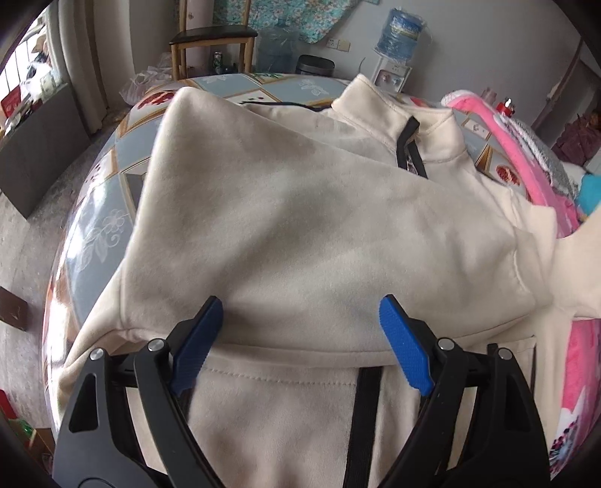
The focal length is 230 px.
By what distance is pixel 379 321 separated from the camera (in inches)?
4.75

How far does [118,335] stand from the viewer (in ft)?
0.298

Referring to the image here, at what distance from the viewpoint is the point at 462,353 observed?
6.2 cm

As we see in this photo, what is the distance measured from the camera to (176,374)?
0.060 metres

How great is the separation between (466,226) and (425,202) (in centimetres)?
5.3

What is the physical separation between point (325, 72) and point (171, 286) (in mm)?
1480

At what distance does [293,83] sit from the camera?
29.7cm

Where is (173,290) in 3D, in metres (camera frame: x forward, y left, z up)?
(0.106, 0.068, -0.027)

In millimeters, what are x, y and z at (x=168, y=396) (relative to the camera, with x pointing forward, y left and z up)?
(48, 40, -47)

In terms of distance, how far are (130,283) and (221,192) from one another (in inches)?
3.16

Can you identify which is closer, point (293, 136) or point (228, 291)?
point (228, 291)

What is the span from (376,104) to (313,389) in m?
0.273

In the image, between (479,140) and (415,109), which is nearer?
(415,109)

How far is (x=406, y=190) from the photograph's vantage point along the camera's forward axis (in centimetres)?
18.5

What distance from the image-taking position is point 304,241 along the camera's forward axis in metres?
0.141

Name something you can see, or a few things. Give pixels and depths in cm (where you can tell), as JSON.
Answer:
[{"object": "cream zip-neck sweatshirt", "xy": [301, 225], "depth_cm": 14.5}, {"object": "water dispenser", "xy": [398, 41]}, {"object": "round patterned table", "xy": [94, 225]}, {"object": "wooden chair", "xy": [214, 41]}, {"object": "black bin", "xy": [316, 66], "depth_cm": 112.0}]

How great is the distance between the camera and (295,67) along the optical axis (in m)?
1.253

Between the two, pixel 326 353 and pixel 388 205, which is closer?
pixel 326 353
